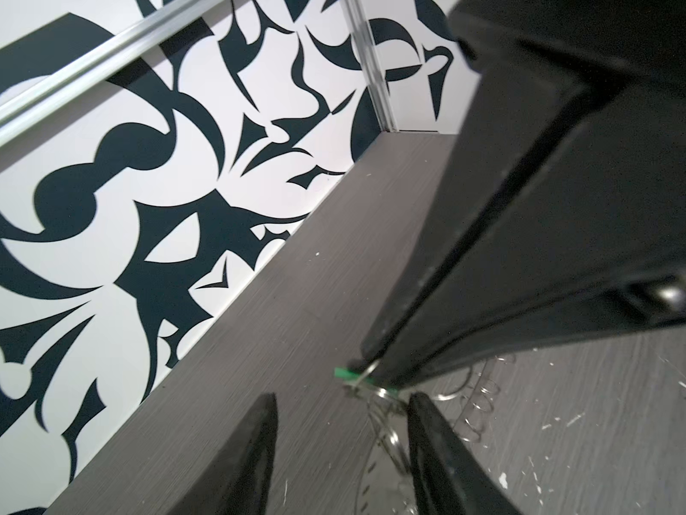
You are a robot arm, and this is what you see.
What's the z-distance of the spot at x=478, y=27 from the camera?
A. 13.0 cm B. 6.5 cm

B.

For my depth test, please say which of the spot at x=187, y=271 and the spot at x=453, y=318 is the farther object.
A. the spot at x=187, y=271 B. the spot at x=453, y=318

A.

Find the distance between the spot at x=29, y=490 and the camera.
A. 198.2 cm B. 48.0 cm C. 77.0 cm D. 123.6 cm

B.

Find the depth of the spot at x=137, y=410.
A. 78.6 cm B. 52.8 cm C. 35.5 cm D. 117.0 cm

B.

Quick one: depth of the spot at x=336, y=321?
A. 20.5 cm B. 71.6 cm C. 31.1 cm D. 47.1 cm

D.

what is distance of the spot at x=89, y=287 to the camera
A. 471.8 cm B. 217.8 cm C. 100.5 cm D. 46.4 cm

D.

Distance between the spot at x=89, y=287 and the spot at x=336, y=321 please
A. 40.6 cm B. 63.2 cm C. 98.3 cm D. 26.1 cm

A.

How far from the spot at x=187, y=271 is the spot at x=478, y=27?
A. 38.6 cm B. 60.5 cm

B.

